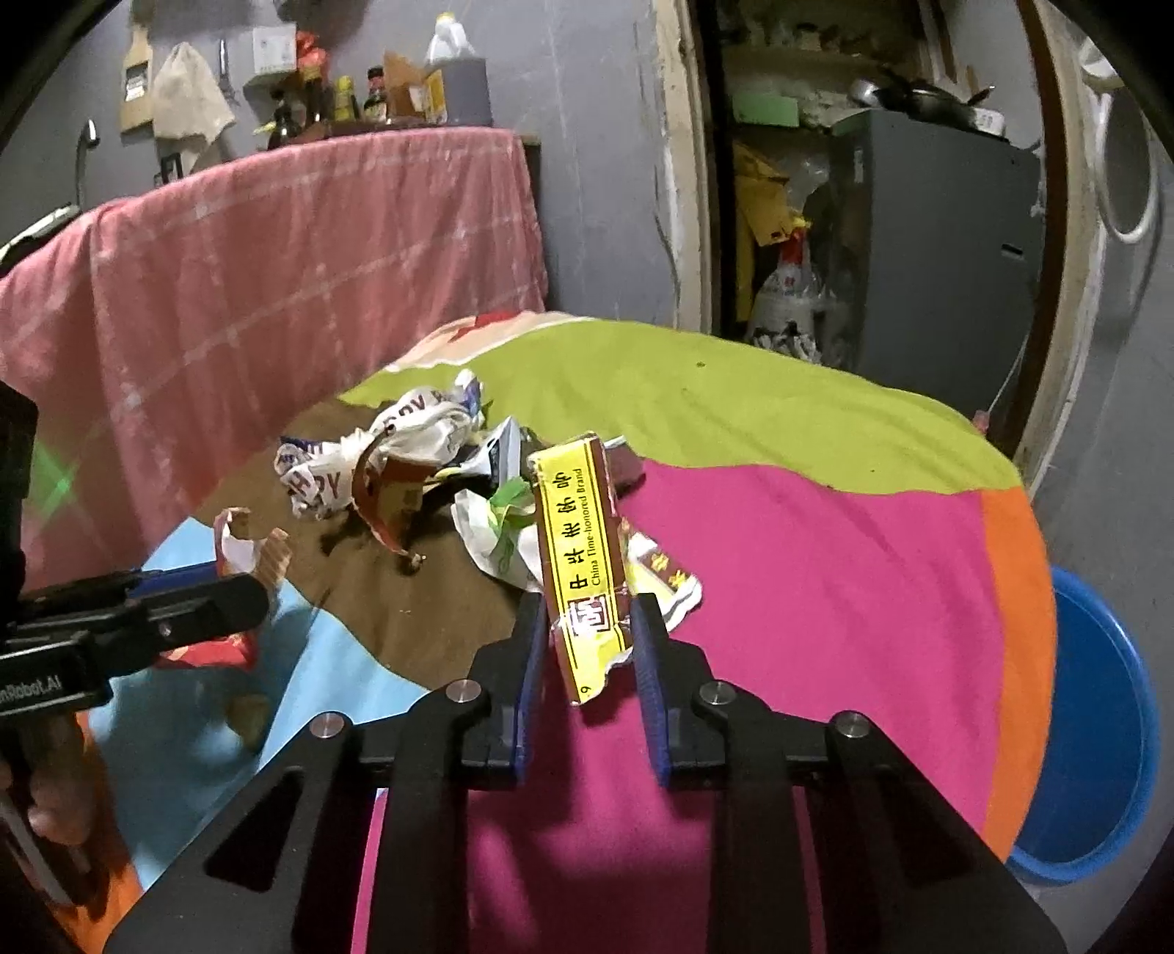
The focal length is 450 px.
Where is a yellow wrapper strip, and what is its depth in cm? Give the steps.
Pixel: (579, 557)
Edges: (561, 446), (606, 684)
Apparent size = √((606 - 561)² + (684 - 446)²) = 242 px
Physical size ≈ 6.5 cm
Distance = focal length · physical size / apparent size = 450 · 6.5 / 242 = 12.1 cm
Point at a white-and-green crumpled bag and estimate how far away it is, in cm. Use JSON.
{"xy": [507, 535], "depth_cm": 14.7}
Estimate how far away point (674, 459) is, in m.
0.212
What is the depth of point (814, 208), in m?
1.161
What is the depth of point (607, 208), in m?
0.607
